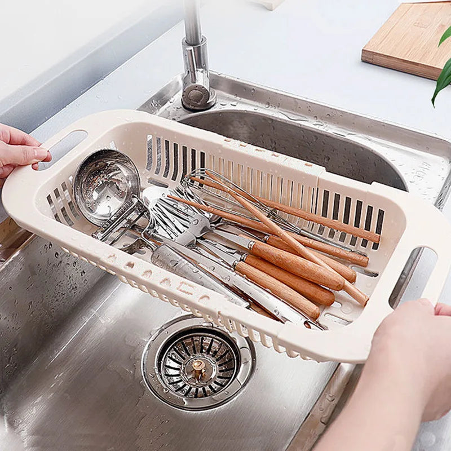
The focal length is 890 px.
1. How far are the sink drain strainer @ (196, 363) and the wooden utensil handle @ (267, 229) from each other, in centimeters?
approx 16.4 cm
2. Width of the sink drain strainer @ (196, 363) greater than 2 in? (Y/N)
Y
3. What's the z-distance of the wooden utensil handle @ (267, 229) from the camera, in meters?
0.891 m.
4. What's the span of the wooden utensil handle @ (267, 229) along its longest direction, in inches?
Maybe 8.1 in.
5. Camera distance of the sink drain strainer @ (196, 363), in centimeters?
The sink drain strainer @ (196, 363) sits about 93.3 cm away.
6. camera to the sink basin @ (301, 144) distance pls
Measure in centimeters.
The sink basin @ (301, 144) sits about 104.5 cm away.
